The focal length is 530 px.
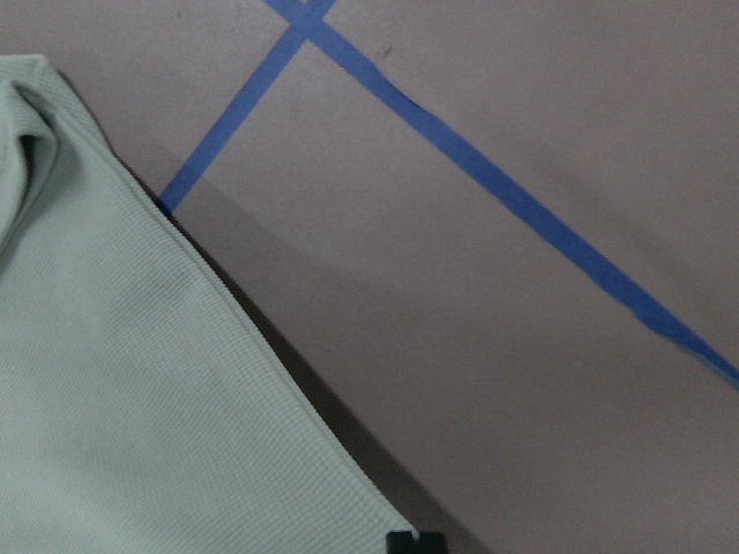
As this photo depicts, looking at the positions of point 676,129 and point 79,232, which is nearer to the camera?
point 676,129

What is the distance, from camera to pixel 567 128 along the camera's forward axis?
21.1cm

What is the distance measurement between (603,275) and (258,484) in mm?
157

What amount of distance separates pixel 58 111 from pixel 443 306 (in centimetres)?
20.7

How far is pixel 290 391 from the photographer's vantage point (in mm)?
204

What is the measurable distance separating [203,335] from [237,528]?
0.078 m

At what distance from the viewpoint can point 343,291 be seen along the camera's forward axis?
0.230 m

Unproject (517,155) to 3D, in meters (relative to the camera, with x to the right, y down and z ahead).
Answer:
(0.059, -0.048, 0.215)

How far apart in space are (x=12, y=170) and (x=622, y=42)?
28.0cm

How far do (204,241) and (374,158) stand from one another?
3.39 inches

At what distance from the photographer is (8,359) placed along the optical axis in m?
0.259

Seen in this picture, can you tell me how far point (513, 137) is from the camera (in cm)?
21.5

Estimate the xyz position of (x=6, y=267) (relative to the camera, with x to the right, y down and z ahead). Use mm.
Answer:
(-179, -4, 261)

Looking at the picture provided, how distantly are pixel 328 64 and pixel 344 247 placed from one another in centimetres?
8.0

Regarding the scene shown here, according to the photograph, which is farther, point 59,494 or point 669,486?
point 59,494

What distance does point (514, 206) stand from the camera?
21.5cm

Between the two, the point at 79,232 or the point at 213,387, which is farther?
the point at 79,232

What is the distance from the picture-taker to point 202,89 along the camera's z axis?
9.58 inches

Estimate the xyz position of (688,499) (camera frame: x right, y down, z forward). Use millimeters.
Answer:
(121, 85, 202)

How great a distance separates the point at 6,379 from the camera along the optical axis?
0.259m

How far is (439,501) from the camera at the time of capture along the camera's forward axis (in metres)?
0.222
